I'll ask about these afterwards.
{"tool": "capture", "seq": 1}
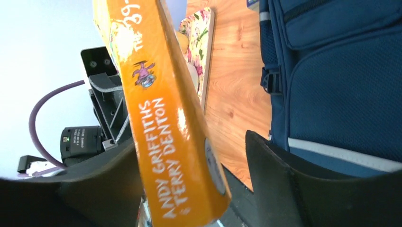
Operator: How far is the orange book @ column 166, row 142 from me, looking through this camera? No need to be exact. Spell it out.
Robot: eighty-two millimetres
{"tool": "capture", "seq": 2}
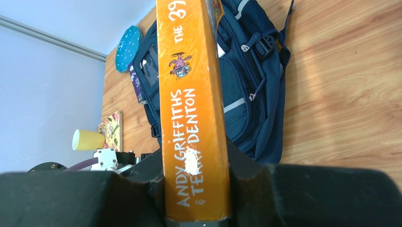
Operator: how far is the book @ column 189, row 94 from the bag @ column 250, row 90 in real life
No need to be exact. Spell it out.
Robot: two hundred seventy-seven millimetres
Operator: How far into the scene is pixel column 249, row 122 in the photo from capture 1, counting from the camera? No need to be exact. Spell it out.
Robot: three hundred seventy-nine millimetres
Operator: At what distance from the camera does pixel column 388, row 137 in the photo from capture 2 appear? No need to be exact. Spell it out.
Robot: two hundred fifty-two millimetres
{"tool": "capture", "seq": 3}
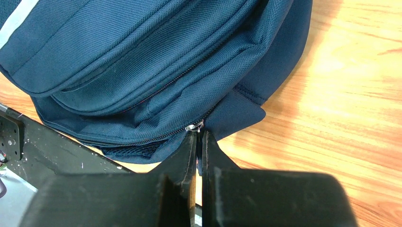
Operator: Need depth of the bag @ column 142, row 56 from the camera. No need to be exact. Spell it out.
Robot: one hundred twenty-nine millimetres
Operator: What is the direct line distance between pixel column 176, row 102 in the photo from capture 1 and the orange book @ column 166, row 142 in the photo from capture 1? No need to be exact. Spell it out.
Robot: seventeen millimetres
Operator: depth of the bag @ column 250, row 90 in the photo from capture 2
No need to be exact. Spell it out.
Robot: three hundred thirty-four millimetres
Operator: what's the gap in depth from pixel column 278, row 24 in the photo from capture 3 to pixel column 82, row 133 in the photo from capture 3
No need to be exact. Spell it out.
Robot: sixty-six millimetres
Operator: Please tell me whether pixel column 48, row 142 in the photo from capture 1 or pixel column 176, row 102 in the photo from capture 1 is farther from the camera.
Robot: pixel column 48, row 142 in the photo from capture 1
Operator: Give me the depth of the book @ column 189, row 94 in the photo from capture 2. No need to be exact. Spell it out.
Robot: seventy-four millimetres
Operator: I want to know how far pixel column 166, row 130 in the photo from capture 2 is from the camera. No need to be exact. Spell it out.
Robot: seventy-four millimetres
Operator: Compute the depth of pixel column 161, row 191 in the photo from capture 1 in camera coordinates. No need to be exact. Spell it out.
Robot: seventy-seven millimetres
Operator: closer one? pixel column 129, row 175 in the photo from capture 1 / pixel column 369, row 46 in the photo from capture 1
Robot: pixel column 129, row 175 in the photo from capture 1
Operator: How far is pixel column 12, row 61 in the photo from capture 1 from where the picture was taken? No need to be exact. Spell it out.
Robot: five hundred fifty-eight millimetres
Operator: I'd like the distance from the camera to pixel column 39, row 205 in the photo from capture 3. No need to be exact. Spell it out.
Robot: thirty-two millimetres
